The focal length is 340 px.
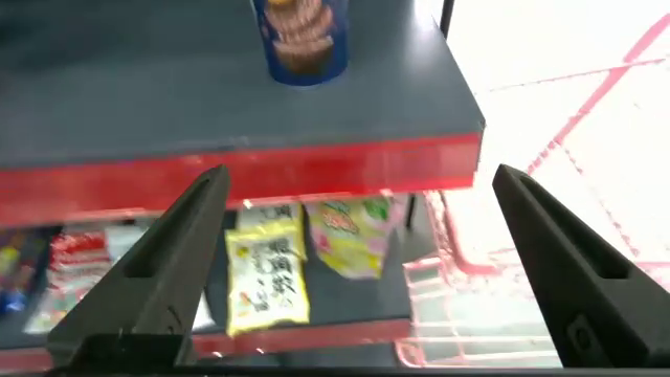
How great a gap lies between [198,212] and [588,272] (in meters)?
0.10

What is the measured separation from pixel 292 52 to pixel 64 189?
20.1 cm

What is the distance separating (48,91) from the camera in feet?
1.02

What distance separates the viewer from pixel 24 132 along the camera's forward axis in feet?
0.91

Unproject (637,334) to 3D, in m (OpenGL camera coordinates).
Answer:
(0.055, -0.027, -0.062)

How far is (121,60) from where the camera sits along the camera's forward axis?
0.34 meters

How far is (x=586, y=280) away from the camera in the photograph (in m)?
0.07

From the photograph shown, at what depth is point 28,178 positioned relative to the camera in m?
0.25

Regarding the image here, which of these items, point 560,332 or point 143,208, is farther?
point 143,208

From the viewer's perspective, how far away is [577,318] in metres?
0.08

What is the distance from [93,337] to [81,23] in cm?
45.7

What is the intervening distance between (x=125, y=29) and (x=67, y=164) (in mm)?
205

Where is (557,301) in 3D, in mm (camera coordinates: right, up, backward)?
(56, -28, -85)

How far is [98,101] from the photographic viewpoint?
0.997 ft

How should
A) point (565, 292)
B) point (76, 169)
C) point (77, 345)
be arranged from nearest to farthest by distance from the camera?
1. point (77, 345)
2. point (565, 292)
3. point (76, 169)

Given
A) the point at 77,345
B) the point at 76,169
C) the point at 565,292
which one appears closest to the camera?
the point at 77,345

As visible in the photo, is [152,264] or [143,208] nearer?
[152,264]

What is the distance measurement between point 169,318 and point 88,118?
28.6cm

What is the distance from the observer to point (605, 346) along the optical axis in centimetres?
6.9

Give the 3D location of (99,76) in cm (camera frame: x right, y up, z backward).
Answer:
(-22.3, 10.6, -32.6)

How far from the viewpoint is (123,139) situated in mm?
274

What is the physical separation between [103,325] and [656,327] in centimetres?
10.3

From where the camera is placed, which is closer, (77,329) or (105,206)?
(77,329)
